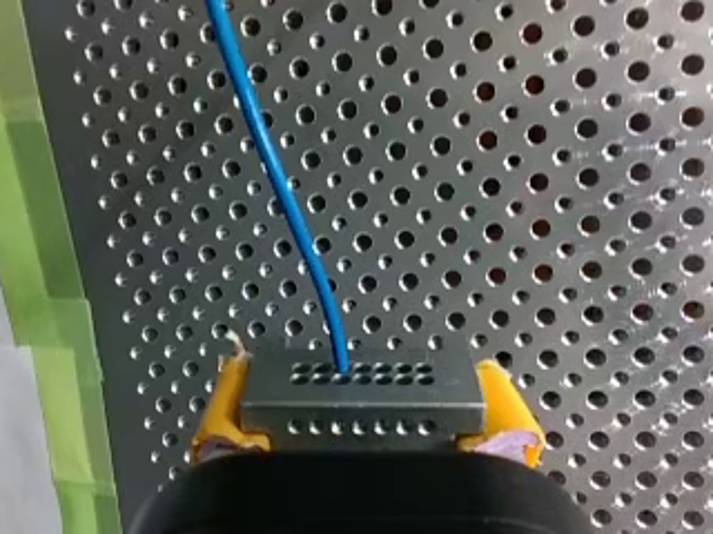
1. How far is pixel <667, 332> from me, looking through this camera? No need to be exact. Answer in a sentence.
Pixel <667, 332> appears at a camera distance of 295 mm.
2. What is the true 3D distance from the perforated table at <602, 223> to pixel <54, 261>? No need to be exact. Answer in a sentence.
A straight line from the perforated table at <602, 223> to pixel <54, 261> would be 272 mm long.
3. What's the distance from my viewpoint to pixel <671, 441>? No need to be exact. Answer in a sentence.
Pixel <671, 441> is at a depth of 304 mm.
4. What is the distance between pixel <348, 277> and pixel <667, 332>, measured point to point? No need to be exact. Answer in a sentence.
The estimated distance from pixel <667, 332> to pixel <348, 277> is 144 mm.
5. Say which is nearer to the lens: pixel <54, 261> or pixel <656, 388>. Answer in a sentence.
In this photo, of pixel <54, 261> and pixel <656, 388>, the one closer to the camera is pixel <656, 388>.
6. Tell me the distance from the camera to the perforated table at <602, 223>. No need to be exact. Answer in a sentence.
The perforated table at <602, 223> sits 289 mm from the camera.
7. Is pixel <584, 452> nearer than 430 mm to the camera or not?
yes
